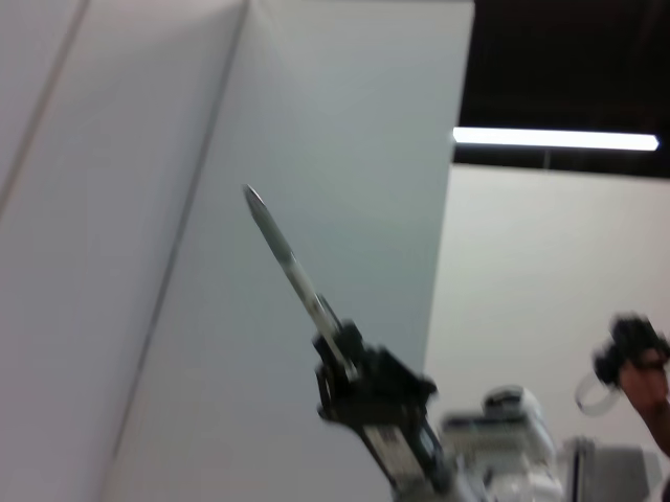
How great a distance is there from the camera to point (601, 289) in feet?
8.781

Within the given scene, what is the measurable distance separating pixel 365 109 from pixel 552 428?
6.333 feet

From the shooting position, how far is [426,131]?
993 millimetres

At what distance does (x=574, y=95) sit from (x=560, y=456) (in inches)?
88.99

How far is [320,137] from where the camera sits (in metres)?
1.015

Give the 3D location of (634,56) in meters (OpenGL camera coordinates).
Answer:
(1.551, 0.998, -3.255)

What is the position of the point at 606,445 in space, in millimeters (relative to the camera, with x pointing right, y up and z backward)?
(808, -556, -1868)

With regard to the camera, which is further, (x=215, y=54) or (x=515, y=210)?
(x=515, y=210)

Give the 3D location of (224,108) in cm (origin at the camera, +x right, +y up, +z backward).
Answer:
(-17.2, 24.3, -106.3)

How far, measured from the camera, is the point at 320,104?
103.8 cm

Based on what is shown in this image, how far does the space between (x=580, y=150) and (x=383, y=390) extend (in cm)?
362.3

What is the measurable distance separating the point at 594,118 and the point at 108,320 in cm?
352.4

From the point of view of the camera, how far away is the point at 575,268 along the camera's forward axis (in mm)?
2724

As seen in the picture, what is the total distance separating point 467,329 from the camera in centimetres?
270.3

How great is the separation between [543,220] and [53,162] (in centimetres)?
250.3

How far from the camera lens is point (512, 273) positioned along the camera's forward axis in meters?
2.758

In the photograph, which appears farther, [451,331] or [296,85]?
[451,331]

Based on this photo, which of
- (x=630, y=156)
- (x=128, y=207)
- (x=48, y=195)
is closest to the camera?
(x=48, y=195)

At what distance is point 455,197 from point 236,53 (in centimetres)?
199.7

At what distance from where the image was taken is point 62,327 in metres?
0.703

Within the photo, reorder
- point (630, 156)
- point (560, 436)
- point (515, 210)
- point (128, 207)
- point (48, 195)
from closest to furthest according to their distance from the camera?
point (48, 195) < point (128, 207) < point (560, 436) < point (515, 210) < point (630, 156)

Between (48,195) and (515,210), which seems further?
(515,210)

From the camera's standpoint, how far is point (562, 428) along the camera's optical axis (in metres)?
2.510
